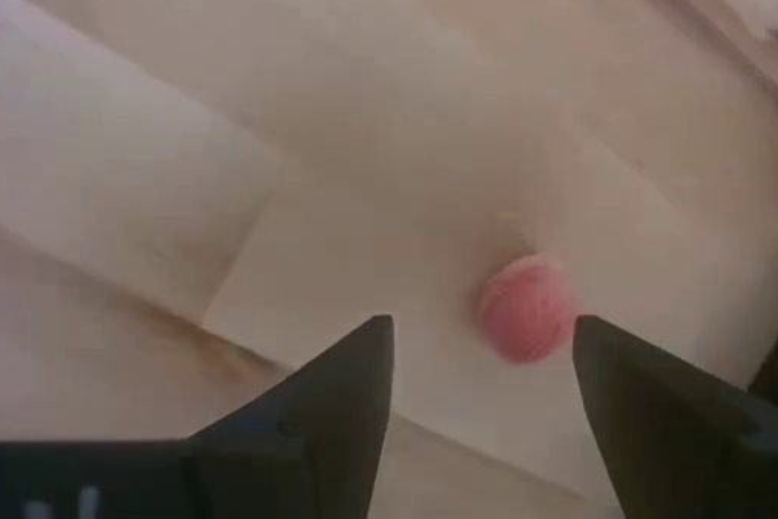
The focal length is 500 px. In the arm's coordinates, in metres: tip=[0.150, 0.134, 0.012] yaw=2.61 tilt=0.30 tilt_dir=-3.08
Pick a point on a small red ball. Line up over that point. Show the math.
Small red ball: pixel (525, 307)
Spot straight below the gripper: (455, 292)
Offset right in the image ≈ 0.020 m
Offset up in the image ≈ -0.004 m
Image right, in the arm's axes = (cos(yaw), sin(yaw)) = (cos(2.61), sin(2.61)) = (-0.862, 0.507)
Image up, in the arm's axes = (-sin(yaw), cos(yaw)) = (-0.507, -0.862)
Move = offset right · image right + offset up · image up = 0.020 · (-0.862, 0.507) + (-0.004) · (-0.507, -0.862) = (-0.015, 0.014) m
Goal = tip + move = (0.150, 0.134) + (-0.015, 0.014) = (0.135, 0.148) m
Distance to move = √((-0.015)² + 0.014²) = 0.021 m
Lined up before the move (within 0.02 m)? 0.021 ≥ 0.02, so no
